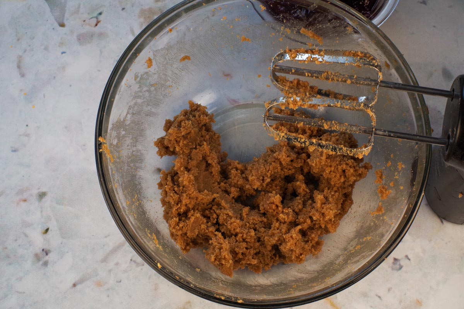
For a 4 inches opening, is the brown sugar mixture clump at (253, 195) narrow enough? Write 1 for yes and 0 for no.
0

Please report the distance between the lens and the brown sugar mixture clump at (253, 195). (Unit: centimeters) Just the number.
50.7

